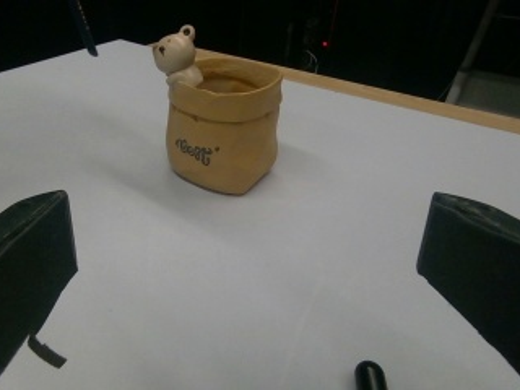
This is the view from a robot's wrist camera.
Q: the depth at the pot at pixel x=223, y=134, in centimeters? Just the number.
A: 22.7
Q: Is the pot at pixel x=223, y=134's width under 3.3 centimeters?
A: Nope
